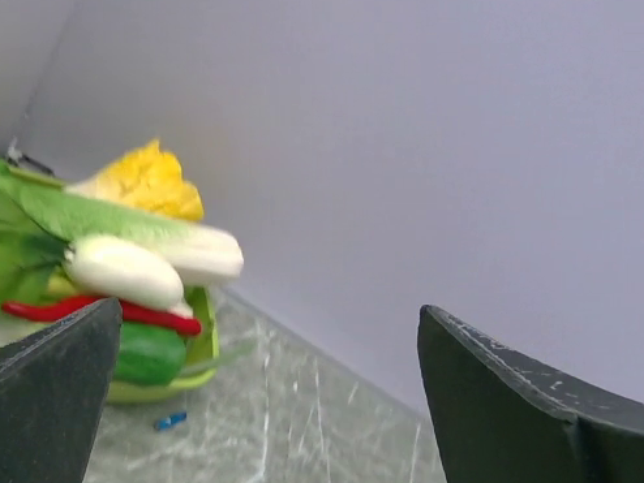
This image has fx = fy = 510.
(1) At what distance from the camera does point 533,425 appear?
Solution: Its depth is about 0.082m.
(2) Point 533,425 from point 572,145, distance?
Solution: They're about 0.693m apart.
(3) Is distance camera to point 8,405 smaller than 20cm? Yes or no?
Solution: Yes
